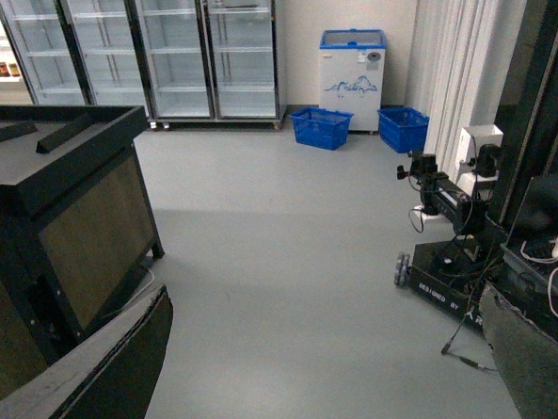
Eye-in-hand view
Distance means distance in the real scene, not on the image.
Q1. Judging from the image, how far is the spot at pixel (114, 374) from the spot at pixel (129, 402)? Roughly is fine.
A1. 0.01 m

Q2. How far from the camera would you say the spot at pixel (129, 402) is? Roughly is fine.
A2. 0.08 m

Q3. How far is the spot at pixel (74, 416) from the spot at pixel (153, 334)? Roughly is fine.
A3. 0.03 m

